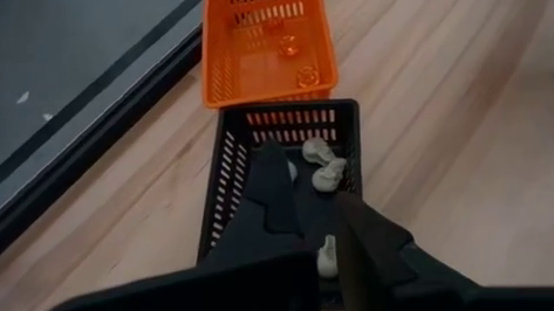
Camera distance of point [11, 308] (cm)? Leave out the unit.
33.7

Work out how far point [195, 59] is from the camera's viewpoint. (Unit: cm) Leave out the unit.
41.5

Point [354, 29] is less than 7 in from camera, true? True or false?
False

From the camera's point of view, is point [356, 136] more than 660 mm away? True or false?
False

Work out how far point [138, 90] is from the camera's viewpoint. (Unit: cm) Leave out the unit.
39.9

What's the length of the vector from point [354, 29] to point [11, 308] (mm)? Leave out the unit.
405

